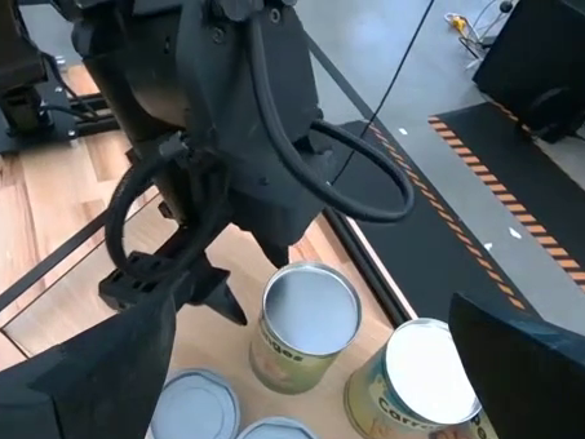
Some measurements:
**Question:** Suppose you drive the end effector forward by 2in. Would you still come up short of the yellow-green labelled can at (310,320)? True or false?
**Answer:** true

